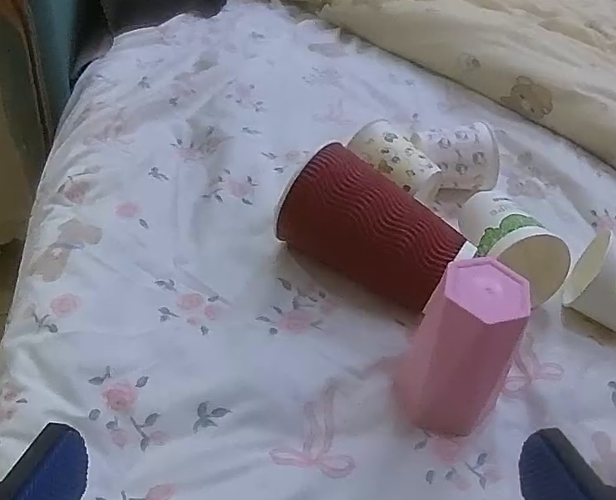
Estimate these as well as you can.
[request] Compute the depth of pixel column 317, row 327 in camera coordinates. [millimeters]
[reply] ~344 mm
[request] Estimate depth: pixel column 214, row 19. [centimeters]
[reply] ~75.0 cm
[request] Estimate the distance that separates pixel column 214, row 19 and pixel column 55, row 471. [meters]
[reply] ~0.786 m
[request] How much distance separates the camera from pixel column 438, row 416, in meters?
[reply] ~0.287 m
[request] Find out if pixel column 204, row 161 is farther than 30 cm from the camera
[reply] Yes
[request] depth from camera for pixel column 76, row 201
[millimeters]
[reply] ~399 mm
